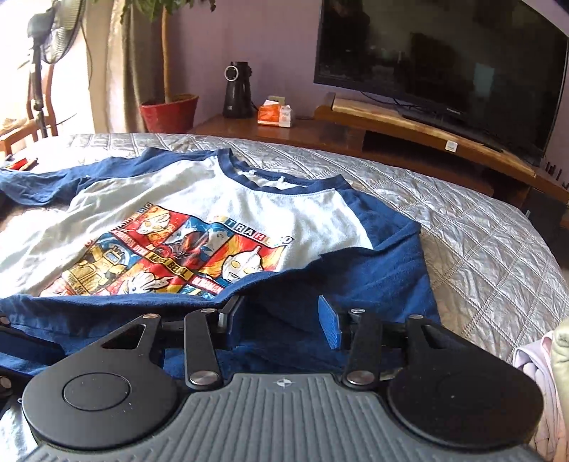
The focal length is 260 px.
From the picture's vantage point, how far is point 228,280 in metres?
0.194

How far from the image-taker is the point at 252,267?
0.680 feet

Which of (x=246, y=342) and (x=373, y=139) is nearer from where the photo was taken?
(x=246, y=342)

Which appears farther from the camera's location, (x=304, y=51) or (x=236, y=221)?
(x=304, y=51)

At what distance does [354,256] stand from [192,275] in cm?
13.1

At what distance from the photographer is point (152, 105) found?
3.076ft

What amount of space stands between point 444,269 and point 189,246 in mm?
238

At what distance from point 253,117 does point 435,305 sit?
1.079m

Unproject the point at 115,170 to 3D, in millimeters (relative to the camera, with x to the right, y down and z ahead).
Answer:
(-247, -100, 324)

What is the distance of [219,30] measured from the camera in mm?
987

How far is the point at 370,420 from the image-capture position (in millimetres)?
41

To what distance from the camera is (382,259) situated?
21.1 cm

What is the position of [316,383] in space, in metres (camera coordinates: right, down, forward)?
(0.007, 0.033, 0.054)

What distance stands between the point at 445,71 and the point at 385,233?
0.886 metres

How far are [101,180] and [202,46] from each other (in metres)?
1.209

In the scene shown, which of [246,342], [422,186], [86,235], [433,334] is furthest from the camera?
[422,186]

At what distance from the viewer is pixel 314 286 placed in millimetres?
189

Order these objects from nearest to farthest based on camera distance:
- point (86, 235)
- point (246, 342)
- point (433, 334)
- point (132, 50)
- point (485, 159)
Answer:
point (433, 334) < point (246, 342) < point (86, 235) < point (485, 159) < point (132, 50)

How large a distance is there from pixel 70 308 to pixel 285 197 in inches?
9.14

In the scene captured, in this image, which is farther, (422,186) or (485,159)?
(485,159)

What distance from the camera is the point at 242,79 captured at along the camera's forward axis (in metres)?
0.946

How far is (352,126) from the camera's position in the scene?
76.3 cm

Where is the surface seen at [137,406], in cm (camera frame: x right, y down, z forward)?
(-3.0, 3.4, 4.0)
